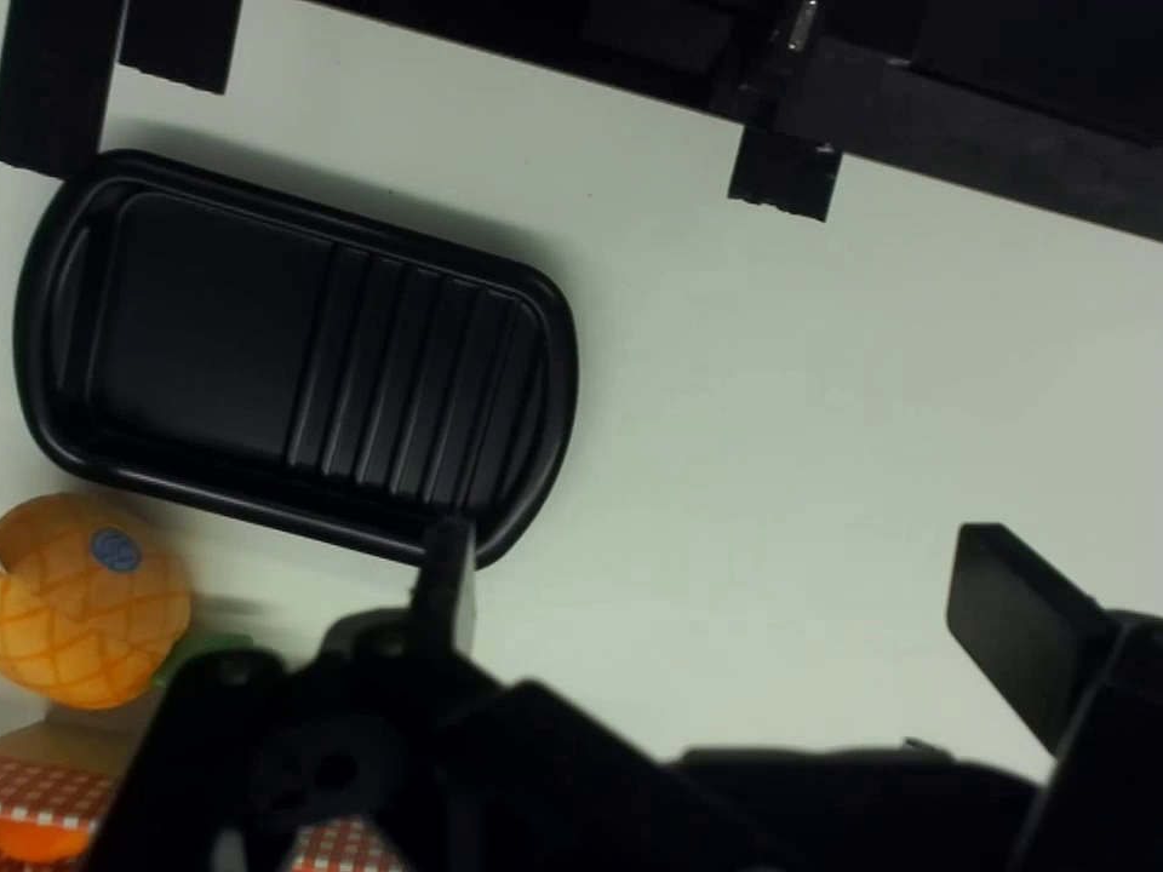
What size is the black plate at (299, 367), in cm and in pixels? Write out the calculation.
Actual span: about 25.6 cm
Edges: (20, 288), (564, 446)
Apparent span = sqrt((564 - 20)^2 + (446 - 288)^2) = 566 px
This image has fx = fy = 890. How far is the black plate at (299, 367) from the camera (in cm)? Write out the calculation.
Depth = focal length * actual span / apparent span = 890 * 25.6 / 566 = 40.3 cm
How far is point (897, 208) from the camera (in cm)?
43.0
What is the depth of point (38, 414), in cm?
41.2
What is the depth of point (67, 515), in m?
0.396
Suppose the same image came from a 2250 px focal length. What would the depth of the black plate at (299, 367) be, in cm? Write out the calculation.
Depth = focal length * actual span / apparent span = 2250 * 25.6 / 566 = 101.8 cm
